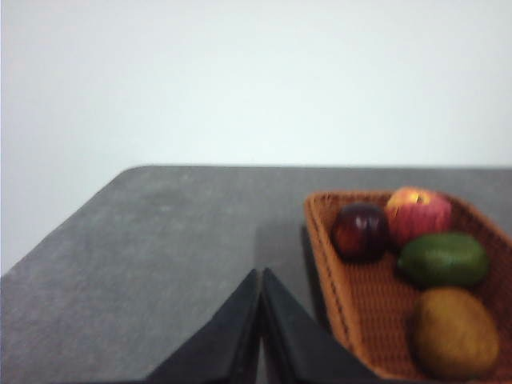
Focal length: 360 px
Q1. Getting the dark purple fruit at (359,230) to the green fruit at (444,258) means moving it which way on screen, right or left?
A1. right

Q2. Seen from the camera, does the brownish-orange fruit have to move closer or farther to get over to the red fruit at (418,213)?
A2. farther

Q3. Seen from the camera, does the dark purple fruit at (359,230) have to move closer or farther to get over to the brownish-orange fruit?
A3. closer

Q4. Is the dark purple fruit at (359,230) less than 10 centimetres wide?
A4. yes

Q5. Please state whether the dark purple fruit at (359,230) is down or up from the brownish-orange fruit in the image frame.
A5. up

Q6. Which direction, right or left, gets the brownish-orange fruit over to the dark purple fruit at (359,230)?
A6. left

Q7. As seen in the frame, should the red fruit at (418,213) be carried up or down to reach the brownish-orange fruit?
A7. down

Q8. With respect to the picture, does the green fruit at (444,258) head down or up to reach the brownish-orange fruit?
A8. down

